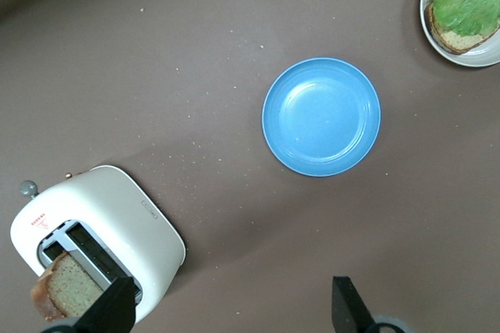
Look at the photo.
[request] Suppose the toaster is slid to the right in the camera's view while the gripper stays still. Relative to the gripper, is the toaster moving toward it or away from it?
[reply] toward it
[request] Would telling the robot to swing its gripper leftward in the camera frame send it away from it or toward it, with respect to the toaster?
[reply] toward it
